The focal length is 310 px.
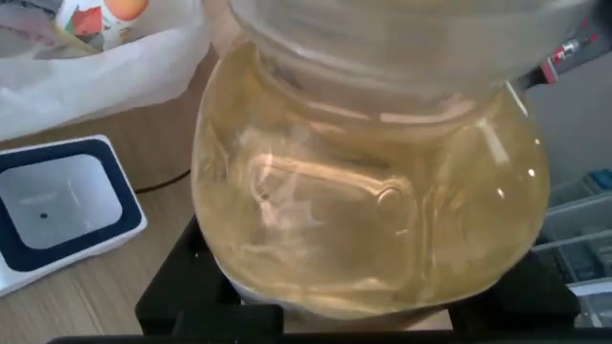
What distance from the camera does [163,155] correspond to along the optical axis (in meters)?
0.394

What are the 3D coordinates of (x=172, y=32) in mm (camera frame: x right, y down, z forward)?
(-159, -167, 373)

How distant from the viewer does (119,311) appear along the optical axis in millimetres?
295

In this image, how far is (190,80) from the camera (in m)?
0.465

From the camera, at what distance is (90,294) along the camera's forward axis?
28.2 centimetres

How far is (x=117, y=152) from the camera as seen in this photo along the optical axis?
1.138ft

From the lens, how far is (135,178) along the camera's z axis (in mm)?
355

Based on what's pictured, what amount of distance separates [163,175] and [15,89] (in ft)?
0.560

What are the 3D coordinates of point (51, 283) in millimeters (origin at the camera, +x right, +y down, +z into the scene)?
(-216, 96, 263)

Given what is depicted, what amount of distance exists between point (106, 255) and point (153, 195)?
3.27 inches

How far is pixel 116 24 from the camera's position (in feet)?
1.112

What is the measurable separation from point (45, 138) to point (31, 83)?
0.233 feet

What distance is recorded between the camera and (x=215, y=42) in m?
0.504

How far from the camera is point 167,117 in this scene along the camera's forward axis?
1.379ft

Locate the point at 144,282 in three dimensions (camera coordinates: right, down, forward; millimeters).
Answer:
(-167, 116, 323)
